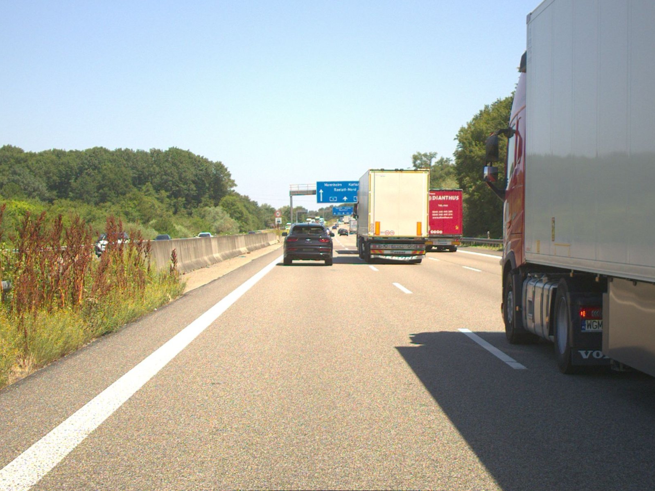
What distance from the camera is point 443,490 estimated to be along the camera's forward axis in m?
8.05

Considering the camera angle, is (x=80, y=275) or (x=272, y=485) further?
(x=80, y=275)

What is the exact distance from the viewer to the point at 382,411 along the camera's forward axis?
11.5m

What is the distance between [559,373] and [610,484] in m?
6.33

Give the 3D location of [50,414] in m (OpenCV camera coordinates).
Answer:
(-2.20, 1.34, 11.16)

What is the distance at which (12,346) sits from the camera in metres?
13.3

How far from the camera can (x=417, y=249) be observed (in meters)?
58.3

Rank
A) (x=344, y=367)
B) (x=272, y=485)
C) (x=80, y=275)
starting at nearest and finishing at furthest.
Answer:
1. (x=272, y=485)
2. (x=344, y=367)
3. (x=80, y=275)

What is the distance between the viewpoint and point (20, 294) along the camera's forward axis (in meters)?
18.1

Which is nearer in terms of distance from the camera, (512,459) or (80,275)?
(512,459)

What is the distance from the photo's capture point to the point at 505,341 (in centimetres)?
1844

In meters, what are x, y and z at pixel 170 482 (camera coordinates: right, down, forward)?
(-0.92, 1.38, 8.24)

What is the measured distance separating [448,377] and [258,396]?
2.37m

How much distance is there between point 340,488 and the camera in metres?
8.18

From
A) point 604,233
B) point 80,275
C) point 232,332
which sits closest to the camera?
point 604,233

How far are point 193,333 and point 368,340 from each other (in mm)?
2504

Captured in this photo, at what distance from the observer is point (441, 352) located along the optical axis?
16.9 metres

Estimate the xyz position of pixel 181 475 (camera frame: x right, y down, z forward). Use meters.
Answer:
(-0.88, 1.38, 8.46)

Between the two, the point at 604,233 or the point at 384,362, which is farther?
the point at 384,362

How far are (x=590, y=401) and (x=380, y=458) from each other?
11.9 feet

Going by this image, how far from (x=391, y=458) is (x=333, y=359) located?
668 centimetres

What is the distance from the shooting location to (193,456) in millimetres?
9108

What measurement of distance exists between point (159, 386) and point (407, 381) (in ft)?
8.11
